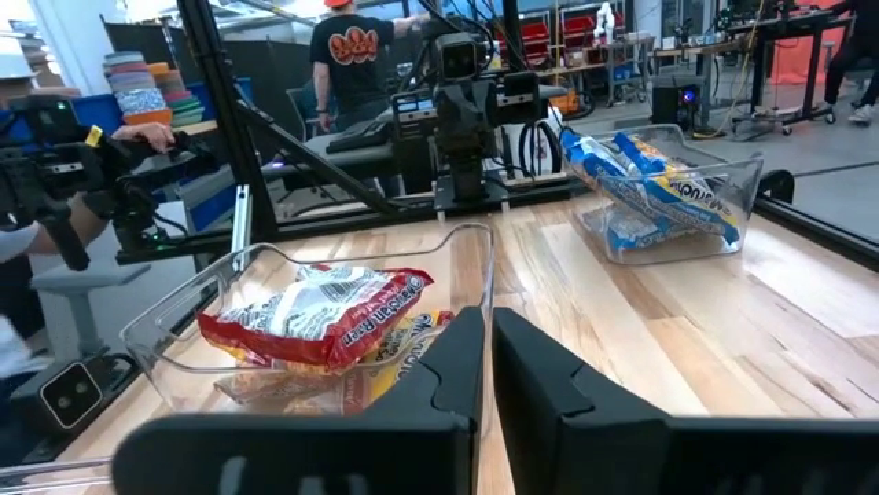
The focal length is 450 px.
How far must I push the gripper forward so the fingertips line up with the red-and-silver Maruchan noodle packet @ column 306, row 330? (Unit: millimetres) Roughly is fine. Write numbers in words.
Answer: One hundred twenty-eight millimetres
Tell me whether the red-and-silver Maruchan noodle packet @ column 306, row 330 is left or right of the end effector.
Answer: Left
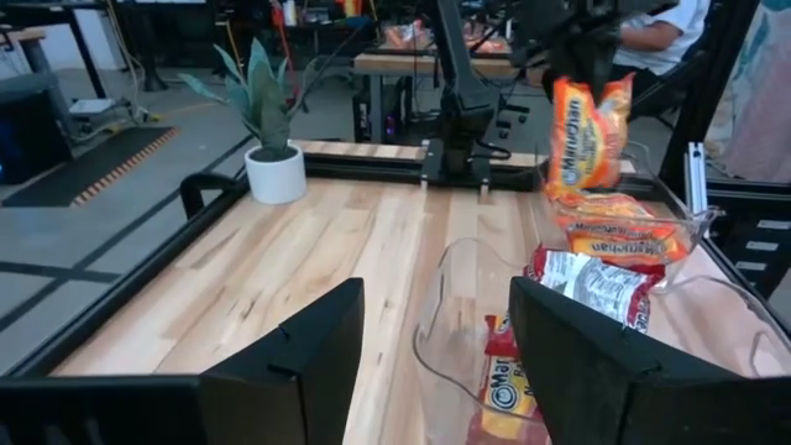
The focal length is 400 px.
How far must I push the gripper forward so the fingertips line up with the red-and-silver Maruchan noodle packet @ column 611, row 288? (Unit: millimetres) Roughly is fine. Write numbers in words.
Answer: One hundred ninety-nine millimetres
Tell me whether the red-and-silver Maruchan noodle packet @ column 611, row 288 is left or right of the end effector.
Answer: Right
